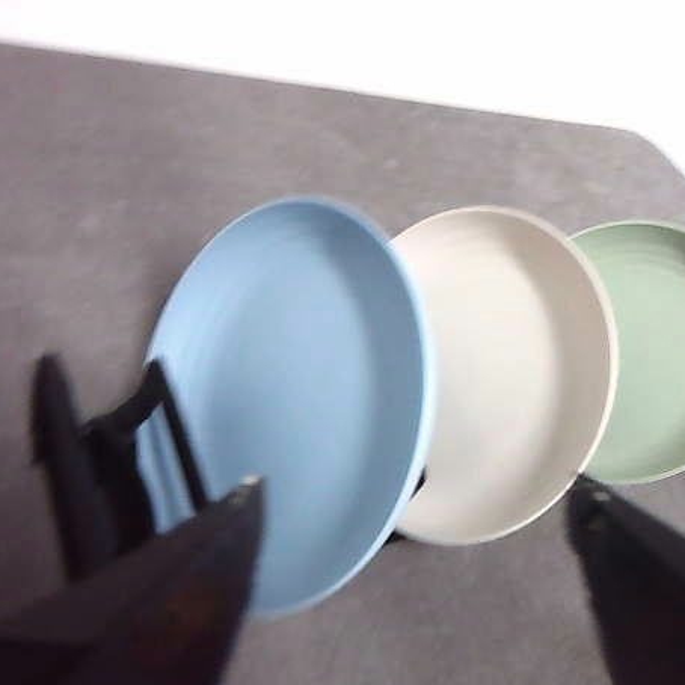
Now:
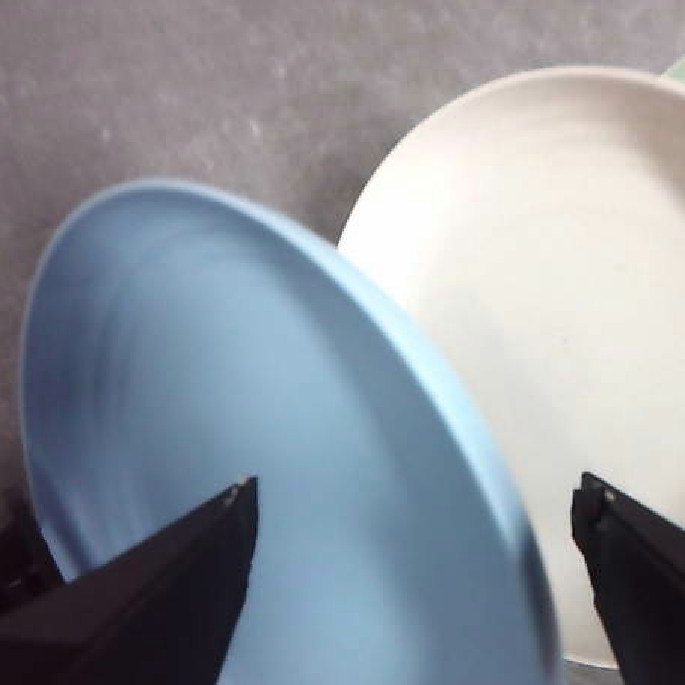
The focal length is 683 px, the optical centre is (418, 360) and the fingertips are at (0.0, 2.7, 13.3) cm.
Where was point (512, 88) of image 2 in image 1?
[468, 214]
